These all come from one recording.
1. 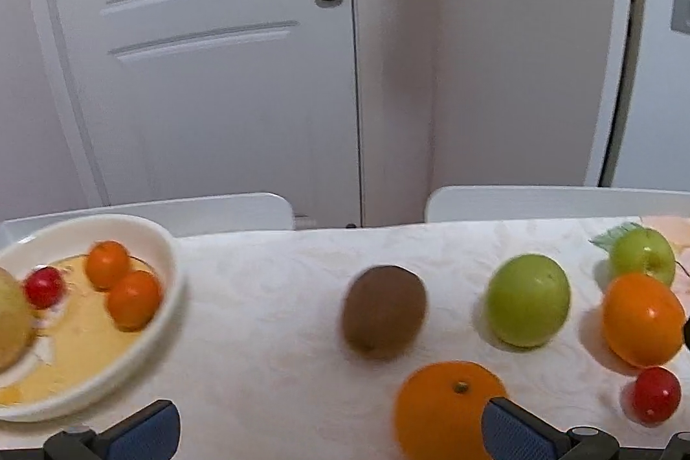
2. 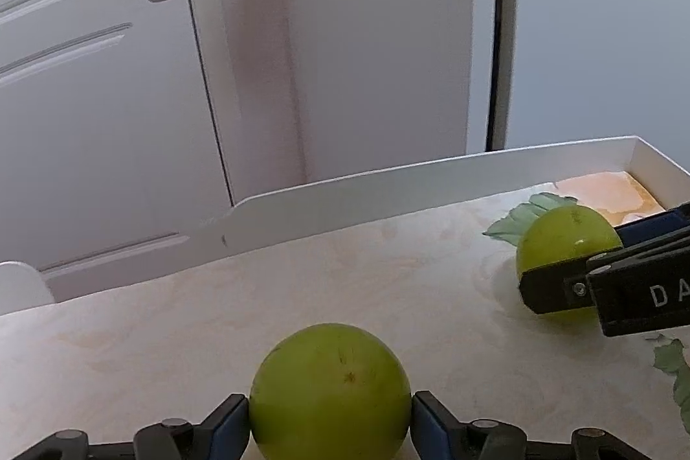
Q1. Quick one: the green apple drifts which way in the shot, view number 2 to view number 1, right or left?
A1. Right

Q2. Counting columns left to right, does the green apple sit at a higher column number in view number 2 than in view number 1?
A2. No

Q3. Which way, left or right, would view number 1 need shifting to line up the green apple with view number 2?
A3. Left

